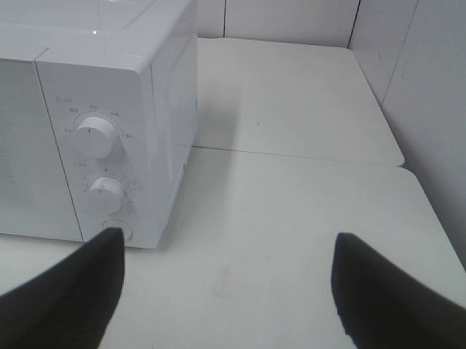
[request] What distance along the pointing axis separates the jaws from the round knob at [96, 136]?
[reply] around 22.3 cm
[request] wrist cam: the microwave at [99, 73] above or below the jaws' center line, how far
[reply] 3.1 cm up
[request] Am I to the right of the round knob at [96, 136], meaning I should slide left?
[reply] yes
